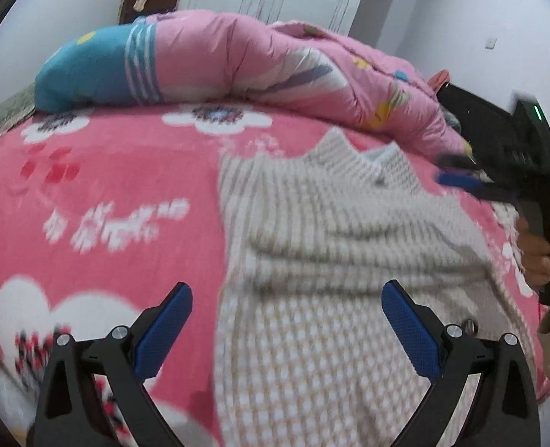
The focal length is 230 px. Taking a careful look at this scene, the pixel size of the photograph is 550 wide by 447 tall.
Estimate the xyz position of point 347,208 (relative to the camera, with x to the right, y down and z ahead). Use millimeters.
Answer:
(80, -17, 251)

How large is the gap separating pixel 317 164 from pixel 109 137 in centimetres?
37.7

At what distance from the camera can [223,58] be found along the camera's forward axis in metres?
0.445

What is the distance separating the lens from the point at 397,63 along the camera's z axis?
0.621 m

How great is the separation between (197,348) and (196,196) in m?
0.168

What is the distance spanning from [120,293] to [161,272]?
0.042m

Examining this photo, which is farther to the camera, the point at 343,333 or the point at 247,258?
the point at 247,258

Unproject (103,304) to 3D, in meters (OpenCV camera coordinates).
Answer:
(-0.137, 0.065, 0.140)

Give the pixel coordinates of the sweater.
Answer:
(324, 244)

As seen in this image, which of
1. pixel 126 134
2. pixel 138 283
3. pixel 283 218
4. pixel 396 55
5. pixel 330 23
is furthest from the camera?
pixel 396 55

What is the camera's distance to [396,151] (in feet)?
1.295

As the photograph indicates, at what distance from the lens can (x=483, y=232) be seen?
0.392 metres

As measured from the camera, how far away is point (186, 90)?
48.6cm

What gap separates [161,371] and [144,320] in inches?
3.36

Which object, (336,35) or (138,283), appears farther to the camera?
(336,35)

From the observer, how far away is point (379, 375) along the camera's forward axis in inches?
5.10

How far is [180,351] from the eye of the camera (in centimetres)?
13.7

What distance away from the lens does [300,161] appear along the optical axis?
33.6 centimetres
